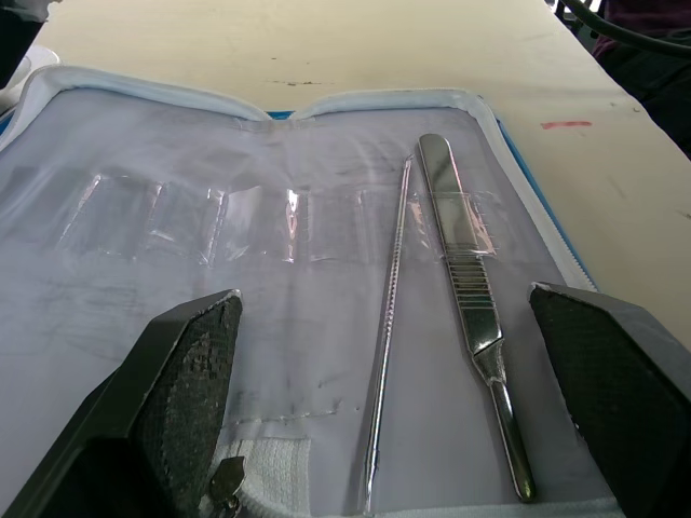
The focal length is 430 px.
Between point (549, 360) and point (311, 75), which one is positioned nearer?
point (549, 360)

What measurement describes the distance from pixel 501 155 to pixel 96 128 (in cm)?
14.4

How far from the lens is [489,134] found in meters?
0.15

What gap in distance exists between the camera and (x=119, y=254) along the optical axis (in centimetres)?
11.0

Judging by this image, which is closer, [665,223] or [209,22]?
[665,223]

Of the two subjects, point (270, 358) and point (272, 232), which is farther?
point (272, 232)

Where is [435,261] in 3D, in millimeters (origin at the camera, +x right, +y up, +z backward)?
(23, -1, -110)

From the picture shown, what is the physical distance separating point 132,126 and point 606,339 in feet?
0.51

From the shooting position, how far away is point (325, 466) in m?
0.08

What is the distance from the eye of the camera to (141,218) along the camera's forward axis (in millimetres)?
121

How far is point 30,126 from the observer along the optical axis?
147 mm

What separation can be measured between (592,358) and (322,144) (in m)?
0.11

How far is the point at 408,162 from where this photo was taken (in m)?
0.14

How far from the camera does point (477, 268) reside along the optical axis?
109 mm

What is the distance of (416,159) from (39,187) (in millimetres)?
115

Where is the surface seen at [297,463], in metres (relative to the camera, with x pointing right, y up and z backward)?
(-0.009, -0.038, -0.078)

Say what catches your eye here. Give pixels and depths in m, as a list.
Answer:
- thin probe (387, 336): 0.096 m
- flat silver handle (464, 281): 0.105 m

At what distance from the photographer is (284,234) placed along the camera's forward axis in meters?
0.12
